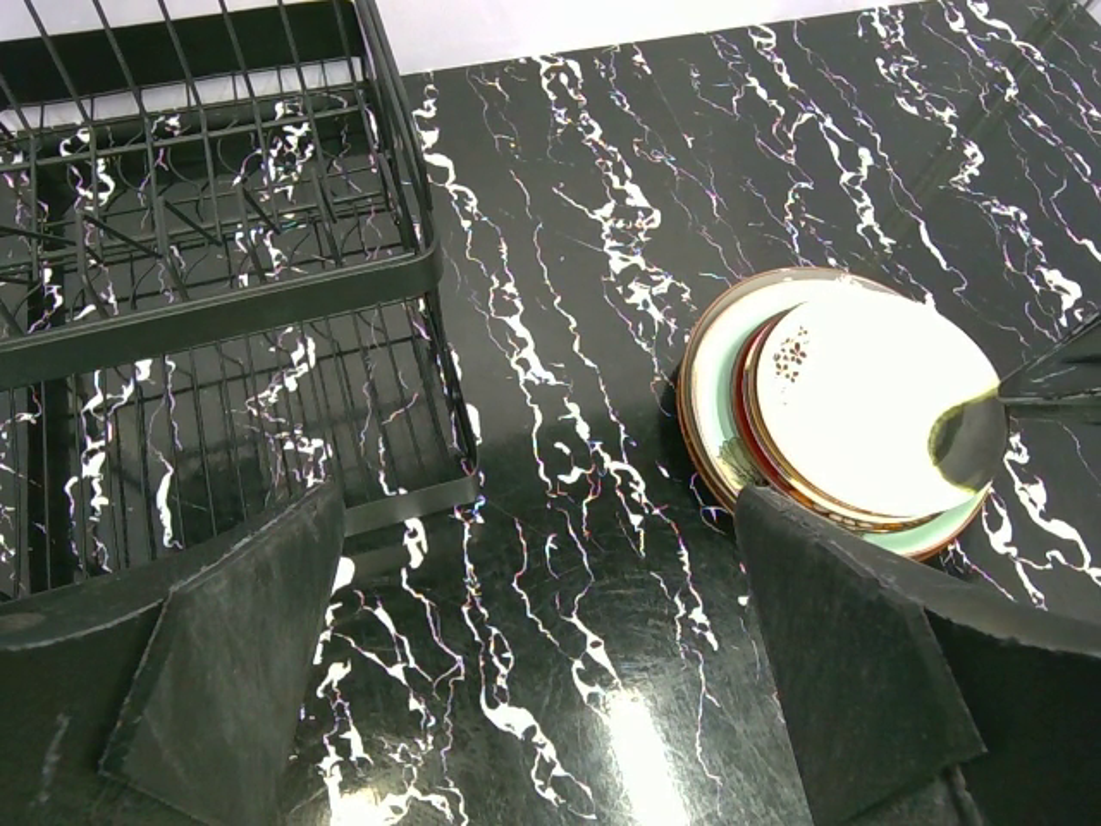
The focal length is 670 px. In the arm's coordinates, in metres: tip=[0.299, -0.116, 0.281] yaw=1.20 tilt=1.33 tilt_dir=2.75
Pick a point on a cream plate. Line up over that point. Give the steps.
Cream plate: at (866, 365)
Where the gripper would land: (509, 660)
Error right in the image ≈ 0.214 m
Error up in the image ≈ 0.170 m
Image right, in the arm's axes = (cos(yaw), sin(yaw)) = (cos(1.20), sin(1.20)) = (0.362, 0.932)
Image up, in the arm's axes = (-sin(yaw), cos(yaw)) = (-0.932, 0.362)
Move = error right × image right + error up × image up = 0.214 × (0.362, 0.932) + 0.170 × (-0.932, 0.362) = (-0.081, 0.261) m
Target = tip + move = (0.299, -0.116) + (-0.081, 0.261) = (0.218, 0.145) m
Distance to move = √((-0.081)² + 0.261²) = 0.273 m
Lined up already (within 0.02 m)? 0.273 ≥ 0.02, so no
